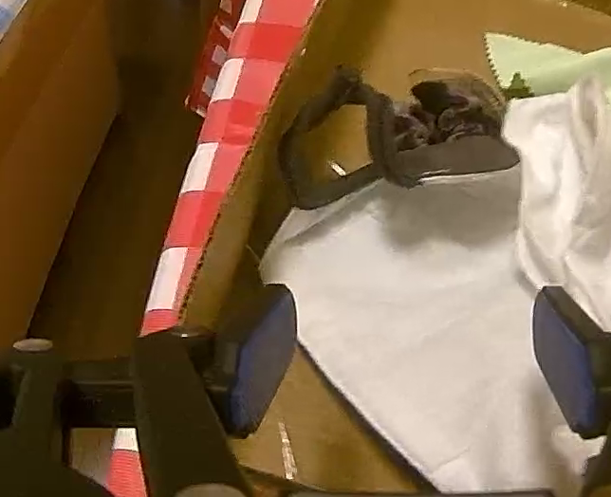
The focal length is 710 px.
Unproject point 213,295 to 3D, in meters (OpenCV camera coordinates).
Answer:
(-0.028, 0.015, 0.216)

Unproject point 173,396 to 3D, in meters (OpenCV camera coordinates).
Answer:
(-0.017, 0.019, 0.087)

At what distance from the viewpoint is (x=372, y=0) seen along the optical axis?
352mm

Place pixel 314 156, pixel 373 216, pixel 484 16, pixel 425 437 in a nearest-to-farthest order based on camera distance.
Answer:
pixel 425 437 → pixel 373 216 → pixel 314 156 → pixel 484 16

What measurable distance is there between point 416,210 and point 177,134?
100.4cm

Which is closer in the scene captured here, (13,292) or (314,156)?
(314,156)

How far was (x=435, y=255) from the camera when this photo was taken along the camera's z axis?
0.264 metres

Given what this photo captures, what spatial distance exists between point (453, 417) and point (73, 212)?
100.4 cm

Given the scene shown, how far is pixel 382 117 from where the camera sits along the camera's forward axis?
242 mm

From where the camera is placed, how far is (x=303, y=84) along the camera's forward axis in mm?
261

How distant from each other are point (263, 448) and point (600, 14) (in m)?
0.317

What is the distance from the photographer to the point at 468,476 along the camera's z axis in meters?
0.210

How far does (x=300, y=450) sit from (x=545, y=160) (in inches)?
5.22

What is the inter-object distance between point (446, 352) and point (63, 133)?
84.5cm

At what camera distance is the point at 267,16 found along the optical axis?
1.144 ft

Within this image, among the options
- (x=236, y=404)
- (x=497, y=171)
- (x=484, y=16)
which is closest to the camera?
(x=236, y=404)

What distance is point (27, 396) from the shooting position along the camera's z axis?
0.273 ft

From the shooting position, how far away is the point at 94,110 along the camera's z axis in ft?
3.515

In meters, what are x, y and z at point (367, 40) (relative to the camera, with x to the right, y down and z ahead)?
(0.030, -0.103, 0.340)

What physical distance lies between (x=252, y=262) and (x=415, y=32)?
0.168 meters

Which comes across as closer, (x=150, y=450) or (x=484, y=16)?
(x=150, y=450)

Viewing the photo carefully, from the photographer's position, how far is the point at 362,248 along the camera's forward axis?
0.267m
